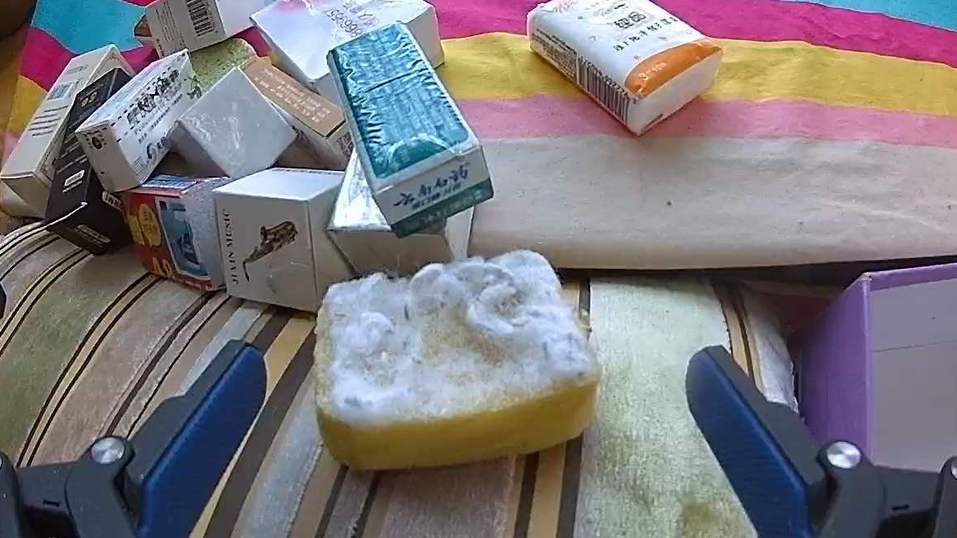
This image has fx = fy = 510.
If the robot collected items in top-down order as shown in the photo, which of the tissue pack at (x=625, y=53) or the yellow sponge at (x=457, y=372) would be collected later?
The yellow sponge.
Suppose a sheet of paper hides the photo's left half. Would most of the tissue pack at (x=625, y=53) be hidden?
No.
If every pixel's x is replaced by the image width minus x, which side of the tissue pack at (x=625, y=53) does the yellow sponge at (x=457, y=372) land on, right or left?
Right.
